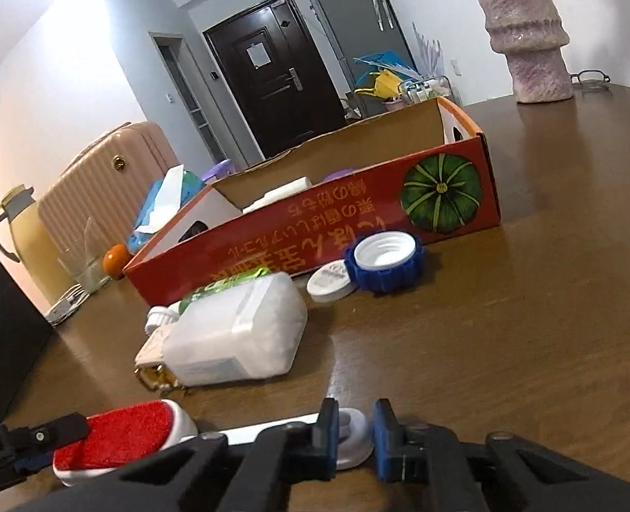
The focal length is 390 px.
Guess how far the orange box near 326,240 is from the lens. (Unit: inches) 11.5 inches
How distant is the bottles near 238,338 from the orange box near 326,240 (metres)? 0.110 metres
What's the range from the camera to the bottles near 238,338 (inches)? 8.4 inches
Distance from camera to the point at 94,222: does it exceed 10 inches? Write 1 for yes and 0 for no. 1
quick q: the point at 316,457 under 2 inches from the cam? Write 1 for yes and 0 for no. 0
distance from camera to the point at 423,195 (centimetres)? 26.0 centimetres
